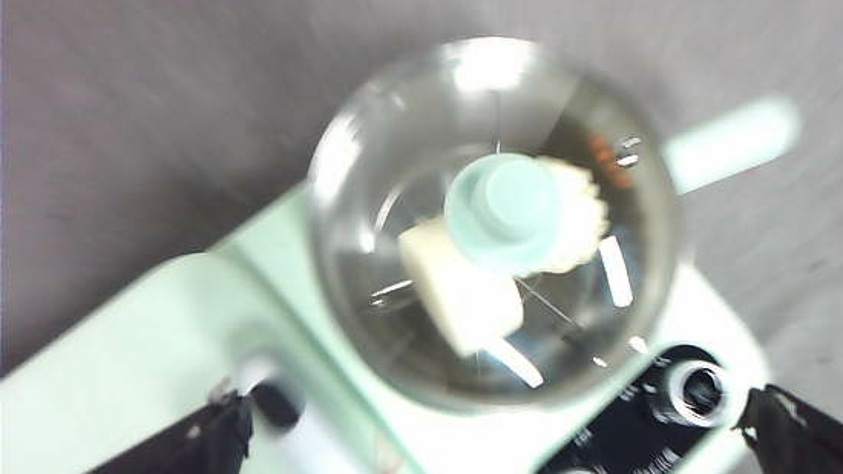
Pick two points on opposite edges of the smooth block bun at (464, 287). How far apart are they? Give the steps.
Actual size ≈ 6.0 cm
Endpoints: (424, 221), (497, 340)
Apparent size = √((497 − 424)² + (340 − 221)²) = 140 px
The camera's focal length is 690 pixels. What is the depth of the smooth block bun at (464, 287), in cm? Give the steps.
Depth = focal length × actual size ÷ apparent size = 690 × 6.0 ÷ 140 = 29.6 cm
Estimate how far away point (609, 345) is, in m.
0.29
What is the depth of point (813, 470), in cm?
9.9
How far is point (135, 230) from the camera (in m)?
0.40
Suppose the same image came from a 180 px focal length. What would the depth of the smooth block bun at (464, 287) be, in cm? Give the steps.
Depth = focal length × actual size ÷ apparent size = 180 × 6.0 ÷ 140 = 7.7 cm
